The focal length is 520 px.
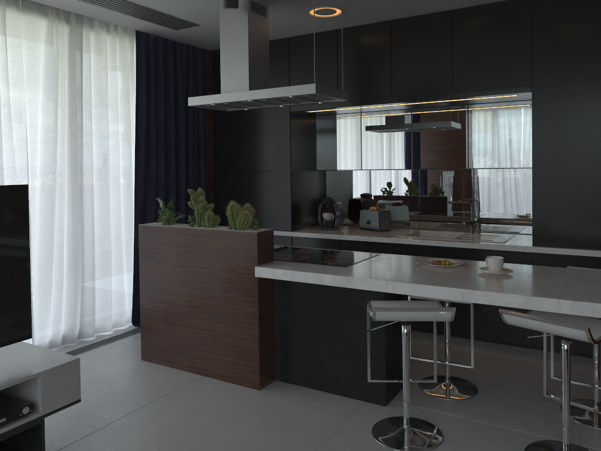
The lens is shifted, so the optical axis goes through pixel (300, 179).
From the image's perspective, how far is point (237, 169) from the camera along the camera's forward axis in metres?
5.11

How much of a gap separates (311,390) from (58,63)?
2.99 m

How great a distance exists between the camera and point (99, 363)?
11.9 feet

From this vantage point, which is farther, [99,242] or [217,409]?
[99,242]

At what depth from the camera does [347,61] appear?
4.46 metres

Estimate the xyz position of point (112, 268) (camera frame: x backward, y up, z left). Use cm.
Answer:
(-439, -76, 159)

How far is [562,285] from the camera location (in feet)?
8.28

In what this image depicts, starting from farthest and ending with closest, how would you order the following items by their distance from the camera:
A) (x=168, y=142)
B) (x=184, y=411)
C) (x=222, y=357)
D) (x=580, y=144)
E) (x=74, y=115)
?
(x=168, y=142) > (x=74, y=115) > (x=580, y=144) > (x=222, y=357) > (x=184, y=411)

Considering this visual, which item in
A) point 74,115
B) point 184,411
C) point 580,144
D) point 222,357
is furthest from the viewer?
point 74,115

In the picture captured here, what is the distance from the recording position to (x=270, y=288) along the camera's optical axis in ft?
10.6

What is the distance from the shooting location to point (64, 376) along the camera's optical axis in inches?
89.8

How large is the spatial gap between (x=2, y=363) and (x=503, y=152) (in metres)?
3.74

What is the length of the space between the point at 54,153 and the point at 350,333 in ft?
8.24

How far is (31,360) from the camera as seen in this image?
2.32 m

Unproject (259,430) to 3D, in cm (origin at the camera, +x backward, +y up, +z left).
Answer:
(-267, -129, 21)

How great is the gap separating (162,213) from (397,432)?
2068mm

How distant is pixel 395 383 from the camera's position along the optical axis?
3041 mm

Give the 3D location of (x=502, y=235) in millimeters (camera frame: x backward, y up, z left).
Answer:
(-4274, -466, -1662)

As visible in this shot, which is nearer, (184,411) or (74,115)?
(184,411)

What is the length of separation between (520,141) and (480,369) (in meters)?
1.84

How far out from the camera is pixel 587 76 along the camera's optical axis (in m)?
3.53

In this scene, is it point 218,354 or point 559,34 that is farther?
point 559,34

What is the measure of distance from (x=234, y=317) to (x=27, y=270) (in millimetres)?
1290
